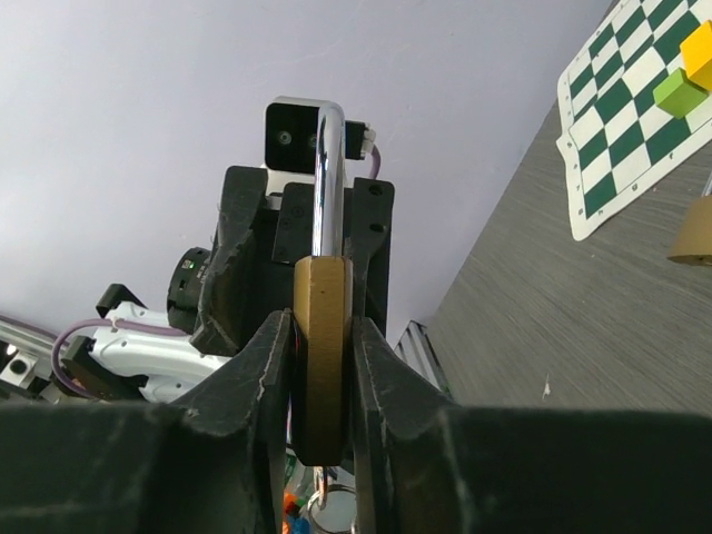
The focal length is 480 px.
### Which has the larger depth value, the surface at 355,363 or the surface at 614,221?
surface at 614,221

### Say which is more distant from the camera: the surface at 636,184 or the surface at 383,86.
surface at 383,86

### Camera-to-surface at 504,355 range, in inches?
20.1

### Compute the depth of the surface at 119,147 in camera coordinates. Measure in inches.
28.1

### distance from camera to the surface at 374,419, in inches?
2.7

